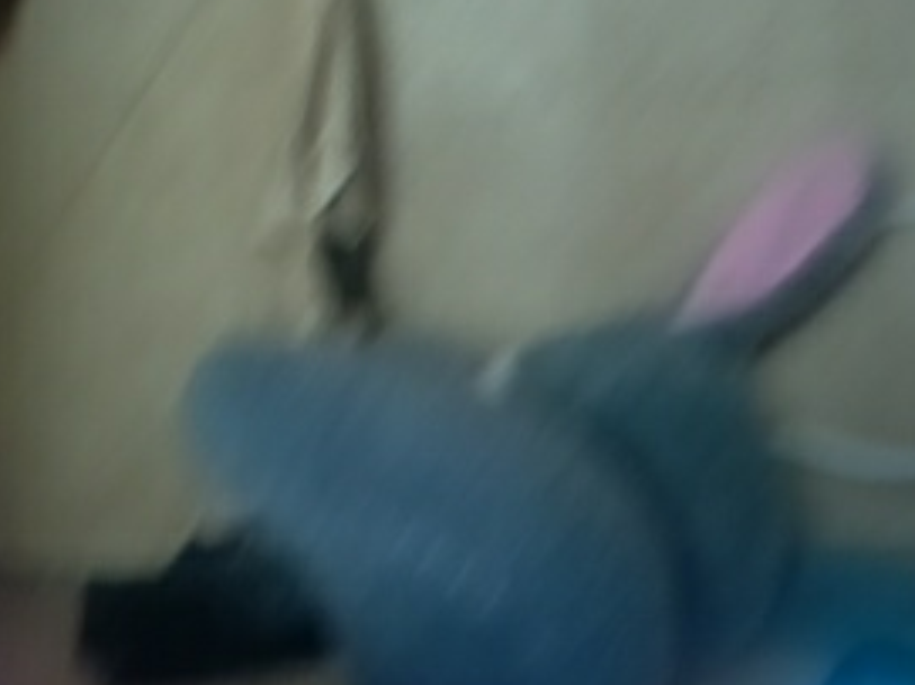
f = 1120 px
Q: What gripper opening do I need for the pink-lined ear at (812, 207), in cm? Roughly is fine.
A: Maybe 1 centimeter.
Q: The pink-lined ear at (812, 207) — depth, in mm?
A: 133 millimeters or so.
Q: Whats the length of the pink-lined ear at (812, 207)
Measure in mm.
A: 28 millimeters.
